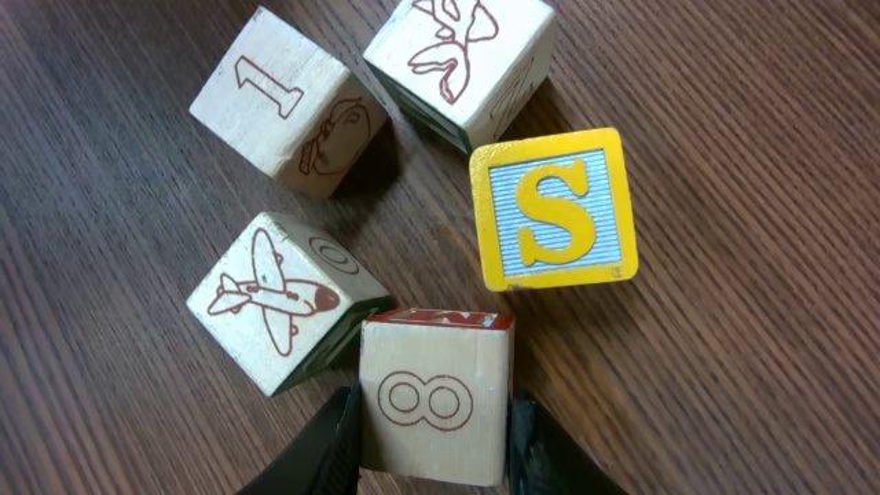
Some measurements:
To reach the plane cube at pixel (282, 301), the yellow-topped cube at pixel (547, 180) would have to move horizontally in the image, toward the left.
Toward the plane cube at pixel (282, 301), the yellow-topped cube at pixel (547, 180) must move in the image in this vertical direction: down.
